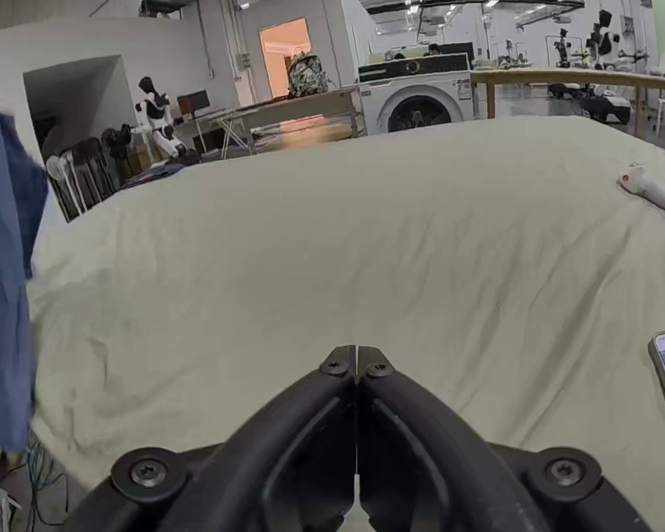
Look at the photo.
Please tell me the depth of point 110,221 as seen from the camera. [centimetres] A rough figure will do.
79
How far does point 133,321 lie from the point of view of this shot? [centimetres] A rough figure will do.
37
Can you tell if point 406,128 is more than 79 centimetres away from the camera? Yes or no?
Yes.
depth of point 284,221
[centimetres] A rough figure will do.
54
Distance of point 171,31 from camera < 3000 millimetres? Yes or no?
No.
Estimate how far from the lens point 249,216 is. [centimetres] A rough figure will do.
59
